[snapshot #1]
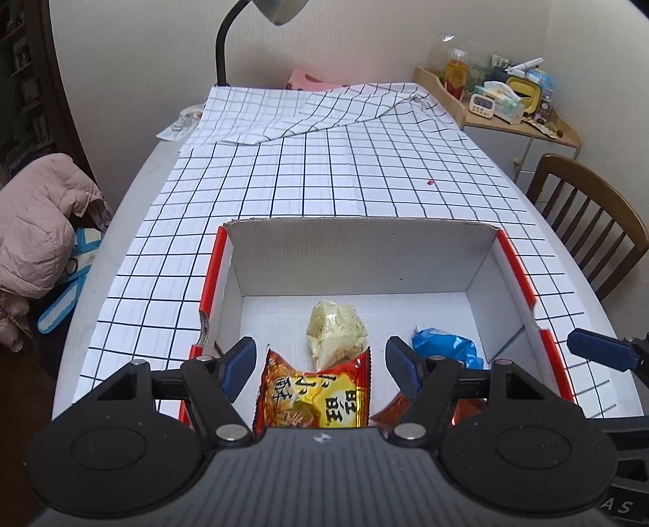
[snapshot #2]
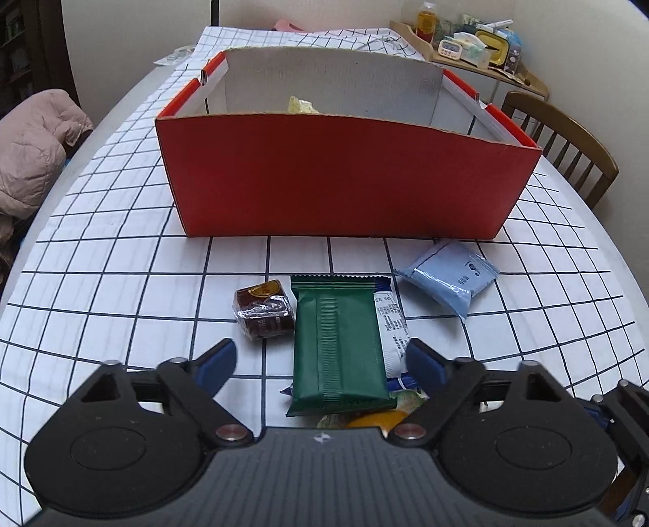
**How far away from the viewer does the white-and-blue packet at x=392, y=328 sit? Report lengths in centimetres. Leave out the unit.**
17.8

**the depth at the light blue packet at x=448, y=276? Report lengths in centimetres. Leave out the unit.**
20.1

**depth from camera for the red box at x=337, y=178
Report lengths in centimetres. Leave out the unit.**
19.4

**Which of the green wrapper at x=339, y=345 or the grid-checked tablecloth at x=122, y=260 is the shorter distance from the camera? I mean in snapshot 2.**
green wrapper

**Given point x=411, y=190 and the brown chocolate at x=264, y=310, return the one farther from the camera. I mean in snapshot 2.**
point x=411, y=190

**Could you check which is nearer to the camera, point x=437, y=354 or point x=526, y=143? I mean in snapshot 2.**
point x=437, y=354

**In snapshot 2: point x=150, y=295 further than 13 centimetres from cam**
yep

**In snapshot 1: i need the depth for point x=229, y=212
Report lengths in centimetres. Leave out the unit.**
43.9

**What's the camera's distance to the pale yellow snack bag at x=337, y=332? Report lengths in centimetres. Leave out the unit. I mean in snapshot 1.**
26.1

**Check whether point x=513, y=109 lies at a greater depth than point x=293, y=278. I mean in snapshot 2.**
yep

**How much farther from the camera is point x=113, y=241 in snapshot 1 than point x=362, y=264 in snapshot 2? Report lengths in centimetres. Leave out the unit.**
16.8

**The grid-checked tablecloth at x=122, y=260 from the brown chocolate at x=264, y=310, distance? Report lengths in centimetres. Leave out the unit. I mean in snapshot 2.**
14.2

